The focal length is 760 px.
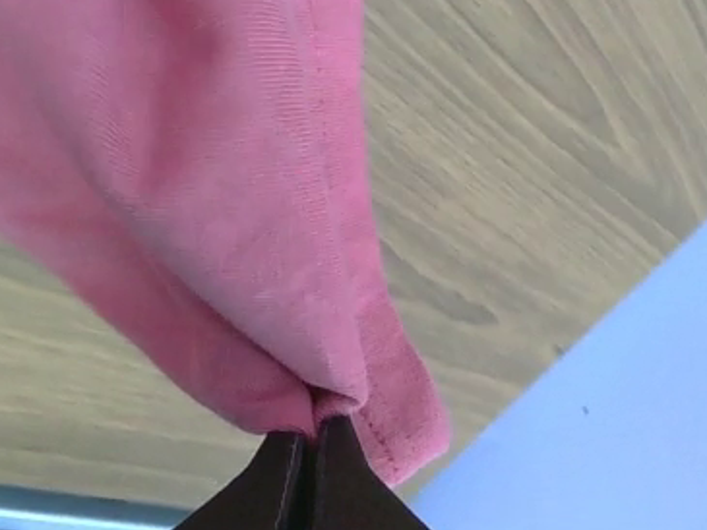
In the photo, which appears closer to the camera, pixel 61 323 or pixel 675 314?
pixel 61 323

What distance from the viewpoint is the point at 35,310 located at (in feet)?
0.621

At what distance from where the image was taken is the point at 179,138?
0.139 metres

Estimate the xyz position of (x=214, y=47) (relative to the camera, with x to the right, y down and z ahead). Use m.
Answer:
(-0.025, -0.038, 0.137)

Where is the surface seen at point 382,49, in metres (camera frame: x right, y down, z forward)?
(0.007, -0.052, 0.188)

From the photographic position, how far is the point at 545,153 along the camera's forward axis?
0.242 meters

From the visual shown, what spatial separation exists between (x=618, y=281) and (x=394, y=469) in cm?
18.9

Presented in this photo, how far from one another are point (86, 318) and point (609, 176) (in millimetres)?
178

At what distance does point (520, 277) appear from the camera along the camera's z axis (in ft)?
0.920

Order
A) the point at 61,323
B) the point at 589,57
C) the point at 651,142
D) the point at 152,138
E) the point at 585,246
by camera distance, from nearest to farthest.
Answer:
the point at 152,138, the point at 61,323, the point at 589,57, the point at 651,142, the point at 585,246

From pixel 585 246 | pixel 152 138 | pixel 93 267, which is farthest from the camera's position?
pixel 585 246

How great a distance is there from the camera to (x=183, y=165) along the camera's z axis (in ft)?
0.454

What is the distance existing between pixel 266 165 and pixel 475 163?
0.344 feet

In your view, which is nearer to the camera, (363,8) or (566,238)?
(363,8)

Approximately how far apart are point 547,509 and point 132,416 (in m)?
0.212

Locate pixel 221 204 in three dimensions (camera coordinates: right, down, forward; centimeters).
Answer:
(-2.4, -1.1, 13.9)

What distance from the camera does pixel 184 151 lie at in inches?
5.45

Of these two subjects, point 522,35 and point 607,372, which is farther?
point 607,372

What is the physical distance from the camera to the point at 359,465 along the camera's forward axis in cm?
10.8

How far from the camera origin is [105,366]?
0.698ft

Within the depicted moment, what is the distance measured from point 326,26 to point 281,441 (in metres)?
0.095

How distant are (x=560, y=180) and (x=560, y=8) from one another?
6.4 centimetres

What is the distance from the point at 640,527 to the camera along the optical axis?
0.329m
